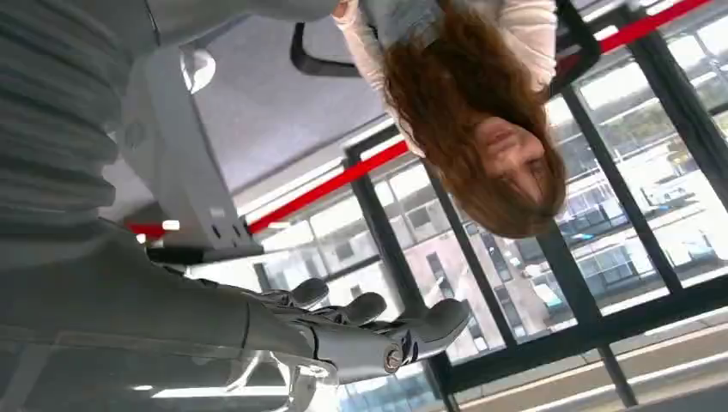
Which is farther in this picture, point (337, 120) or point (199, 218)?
point (337, 120)

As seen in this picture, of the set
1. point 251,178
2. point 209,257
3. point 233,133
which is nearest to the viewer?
point 209,257

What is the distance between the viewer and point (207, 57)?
6.077ft

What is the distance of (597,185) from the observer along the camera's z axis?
3.011 metres

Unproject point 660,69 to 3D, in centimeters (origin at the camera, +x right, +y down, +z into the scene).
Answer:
(225.2, -105.8, 279.6)

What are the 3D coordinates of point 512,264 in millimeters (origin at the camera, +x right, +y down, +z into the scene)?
(1307, 497, 3285)

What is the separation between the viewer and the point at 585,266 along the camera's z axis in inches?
119.20

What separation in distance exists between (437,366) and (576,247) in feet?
5.251

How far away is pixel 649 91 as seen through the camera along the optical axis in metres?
2.884

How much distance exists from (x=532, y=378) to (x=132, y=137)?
333.5cm

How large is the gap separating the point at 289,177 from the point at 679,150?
3.325 meters

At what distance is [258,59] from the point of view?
2.046 metres

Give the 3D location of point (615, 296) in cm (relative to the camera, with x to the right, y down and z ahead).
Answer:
(201.3, 70.4, 294.8)

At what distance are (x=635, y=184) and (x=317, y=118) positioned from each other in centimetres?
258.0

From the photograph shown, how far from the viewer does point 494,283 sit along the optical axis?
3.324m

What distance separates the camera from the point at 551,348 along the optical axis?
3.064 meters

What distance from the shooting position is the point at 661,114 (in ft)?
9.356

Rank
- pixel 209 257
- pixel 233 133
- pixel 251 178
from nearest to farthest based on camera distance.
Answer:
pixel 209 257 → pixel 233 133 → pixel 251 178

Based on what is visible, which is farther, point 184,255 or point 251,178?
point 251,178

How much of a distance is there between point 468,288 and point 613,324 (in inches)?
45.20

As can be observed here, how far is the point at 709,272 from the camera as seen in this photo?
273.3 centimetres

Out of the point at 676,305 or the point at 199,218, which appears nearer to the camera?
the point at 199,218

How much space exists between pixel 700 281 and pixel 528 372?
1.455m
